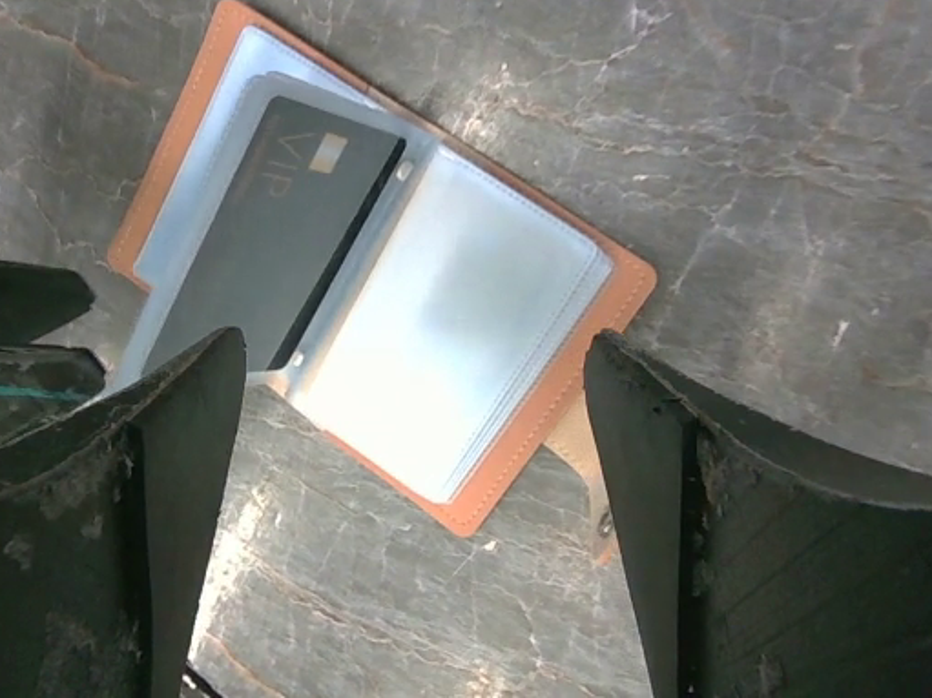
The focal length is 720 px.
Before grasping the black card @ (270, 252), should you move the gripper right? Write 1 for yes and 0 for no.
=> 0
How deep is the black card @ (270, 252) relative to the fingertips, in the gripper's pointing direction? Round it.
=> 2 in
